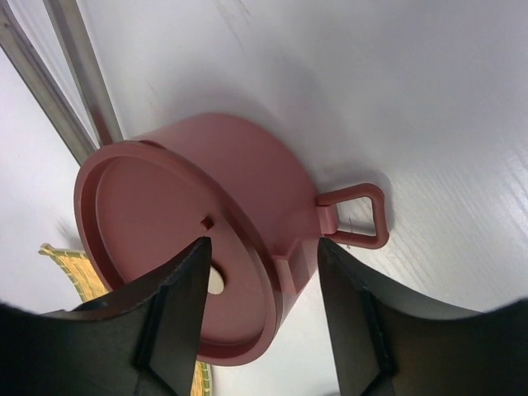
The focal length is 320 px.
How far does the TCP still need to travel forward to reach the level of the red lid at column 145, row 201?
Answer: 3.5 centimeters
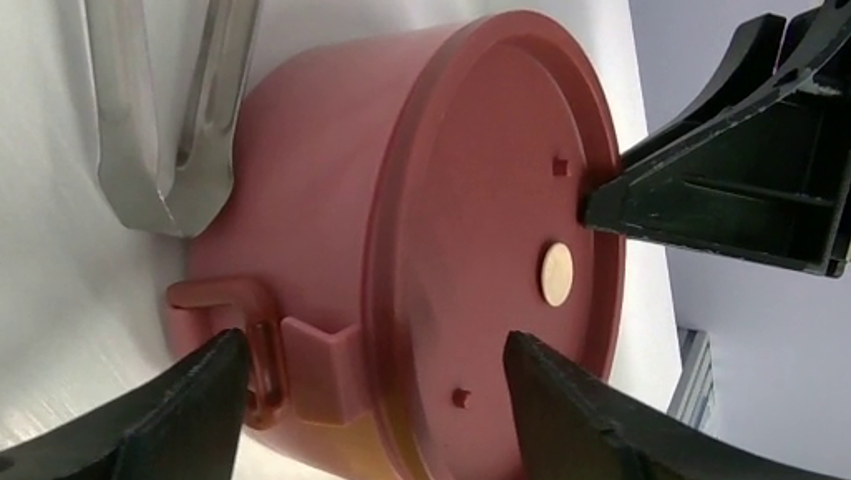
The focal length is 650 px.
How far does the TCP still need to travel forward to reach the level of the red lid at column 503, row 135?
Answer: 6.2 centimeters
